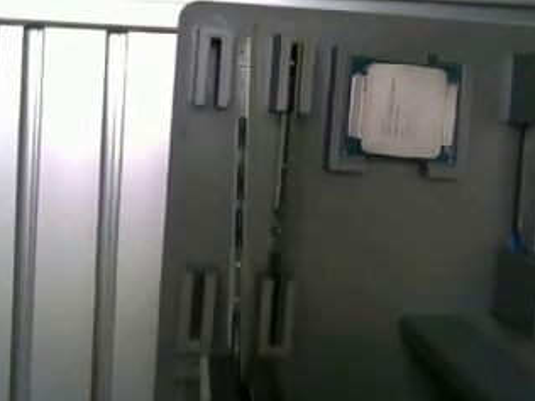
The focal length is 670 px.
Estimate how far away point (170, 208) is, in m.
0.316
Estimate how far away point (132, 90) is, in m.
0.322
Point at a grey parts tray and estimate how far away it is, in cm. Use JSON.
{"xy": [383, 237], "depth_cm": 32.0}
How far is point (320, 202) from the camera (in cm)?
31.8
